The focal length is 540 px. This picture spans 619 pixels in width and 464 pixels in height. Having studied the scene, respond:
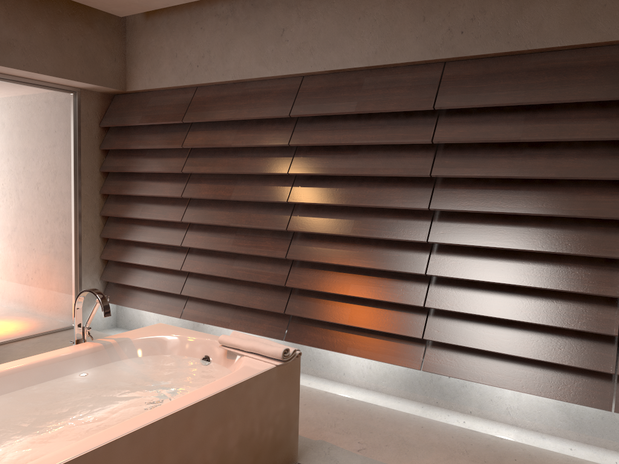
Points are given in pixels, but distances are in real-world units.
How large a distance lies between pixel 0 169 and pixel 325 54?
252cm

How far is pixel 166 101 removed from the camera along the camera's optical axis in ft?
14.0

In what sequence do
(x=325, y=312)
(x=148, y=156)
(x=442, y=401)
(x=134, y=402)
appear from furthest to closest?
(x=148, y=156), (x=325, y=312), (x=442, y=401), (x=134, y=402)

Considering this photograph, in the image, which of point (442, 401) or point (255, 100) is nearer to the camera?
point (442, 401)

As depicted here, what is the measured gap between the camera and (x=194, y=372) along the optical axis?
7.79 ft

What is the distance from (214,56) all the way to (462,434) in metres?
3.02

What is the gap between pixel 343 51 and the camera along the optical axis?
3379mm

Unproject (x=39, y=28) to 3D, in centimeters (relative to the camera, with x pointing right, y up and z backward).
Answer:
(-192, 145, -382)

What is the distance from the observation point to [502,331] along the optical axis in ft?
9.63

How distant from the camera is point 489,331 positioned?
2.97 meters

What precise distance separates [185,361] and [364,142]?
1646 mm

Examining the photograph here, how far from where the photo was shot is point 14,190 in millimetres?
4037

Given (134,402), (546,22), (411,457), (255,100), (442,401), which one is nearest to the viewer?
(134,402)

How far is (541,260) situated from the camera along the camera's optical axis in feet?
9.27

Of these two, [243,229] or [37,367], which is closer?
[37,367]

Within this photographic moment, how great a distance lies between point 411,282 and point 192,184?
1.87 metres

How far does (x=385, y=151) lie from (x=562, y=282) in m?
1.24

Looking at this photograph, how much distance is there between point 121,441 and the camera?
1.58 m

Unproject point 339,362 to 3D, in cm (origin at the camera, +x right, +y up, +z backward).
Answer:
(20, -88, -364)

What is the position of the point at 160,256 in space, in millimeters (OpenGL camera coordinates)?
(-1201, -197, -4320)

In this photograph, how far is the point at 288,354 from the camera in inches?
89.4

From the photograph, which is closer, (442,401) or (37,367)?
(37,367)

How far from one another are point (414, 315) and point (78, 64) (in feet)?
10.2
